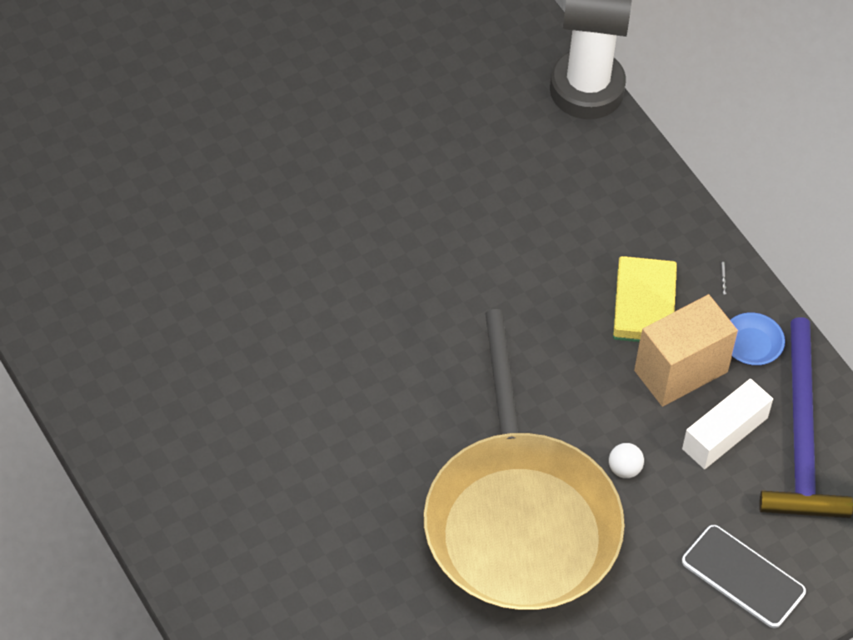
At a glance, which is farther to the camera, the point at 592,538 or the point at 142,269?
the point at 142,269

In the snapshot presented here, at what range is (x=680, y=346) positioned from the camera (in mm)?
2996

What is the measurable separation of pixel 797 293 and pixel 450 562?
1365 millimetres

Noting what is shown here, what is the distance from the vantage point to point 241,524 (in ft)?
9.689

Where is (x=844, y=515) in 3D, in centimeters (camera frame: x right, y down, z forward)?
(50.8, 23.8, 296.7)

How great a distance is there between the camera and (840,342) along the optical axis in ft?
13.293

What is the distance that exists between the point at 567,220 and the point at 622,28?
0.858 feet

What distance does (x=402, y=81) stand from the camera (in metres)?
3.339

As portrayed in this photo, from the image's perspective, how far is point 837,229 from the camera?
4.180 m

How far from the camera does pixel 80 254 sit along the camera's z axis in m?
3.165

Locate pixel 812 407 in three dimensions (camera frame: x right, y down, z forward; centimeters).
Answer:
(48.3, 10.9, 304.7)

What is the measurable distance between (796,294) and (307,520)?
1.406 m

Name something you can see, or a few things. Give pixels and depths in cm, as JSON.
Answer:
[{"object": "phone", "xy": [744, 576], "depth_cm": 292.5}, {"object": "block", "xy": [727, 423], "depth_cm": 299.7}]

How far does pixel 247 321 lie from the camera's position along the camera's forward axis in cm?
311.6

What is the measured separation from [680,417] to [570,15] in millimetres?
543

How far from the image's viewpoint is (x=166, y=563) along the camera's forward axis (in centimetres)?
292.1

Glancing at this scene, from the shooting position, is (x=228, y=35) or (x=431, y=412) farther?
(x=228, y=35)

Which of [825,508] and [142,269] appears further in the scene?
[142,269]
